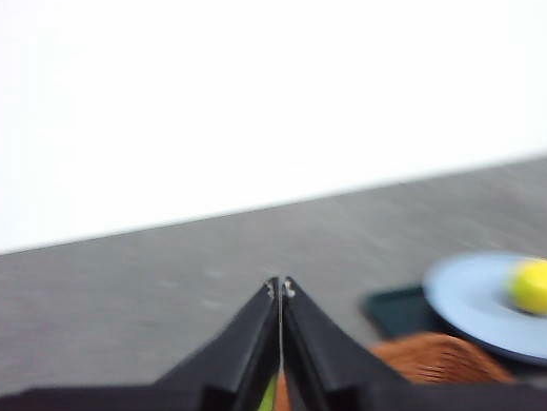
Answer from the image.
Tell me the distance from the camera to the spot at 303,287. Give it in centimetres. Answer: 61.3 cm
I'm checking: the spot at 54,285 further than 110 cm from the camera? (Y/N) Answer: N
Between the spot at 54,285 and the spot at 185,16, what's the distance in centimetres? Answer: 42.8 cm
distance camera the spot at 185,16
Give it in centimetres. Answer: 71.4 cm
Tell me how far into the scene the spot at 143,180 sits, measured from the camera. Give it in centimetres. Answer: 77.3 cm
